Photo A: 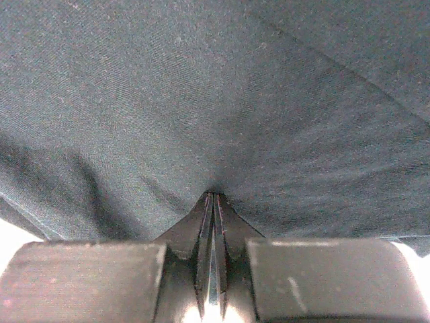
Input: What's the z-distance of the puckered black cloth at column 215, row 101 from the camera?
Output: 95 mm
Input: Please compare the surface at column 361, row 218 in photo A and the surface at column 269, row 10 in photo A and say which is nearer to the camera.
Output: the surface at column 269, row 10 in photo A
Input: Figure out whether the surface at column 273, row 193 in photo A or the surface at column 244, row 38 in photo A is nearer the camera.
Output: the surface at column 244, row 38 in photo A
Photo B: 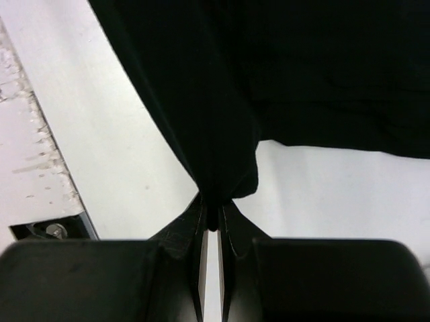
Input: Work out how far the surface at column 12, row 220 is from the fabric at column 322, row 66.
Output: 438 mm
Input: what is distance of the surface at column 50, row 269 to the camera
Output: 31 mm
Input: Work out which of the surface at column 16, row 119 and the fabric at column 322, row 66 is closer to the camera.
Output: the fabric at column 322, row 66
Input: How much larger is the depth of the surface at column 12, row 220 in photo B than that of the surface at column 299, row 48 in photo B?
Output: 114 mm
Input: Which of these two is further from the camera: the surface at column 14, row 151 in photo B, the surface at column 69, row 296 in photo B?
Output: the surface at column 14, row 151 in photo B
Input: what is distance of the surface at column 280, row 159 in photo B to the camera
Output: 300 mm
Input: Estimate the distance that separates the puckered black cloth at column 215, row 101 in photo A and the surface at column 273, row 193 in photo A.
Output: 53 mm
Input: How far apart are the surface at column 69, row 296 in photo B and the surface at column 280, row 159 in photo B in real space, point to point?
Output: 287 mm
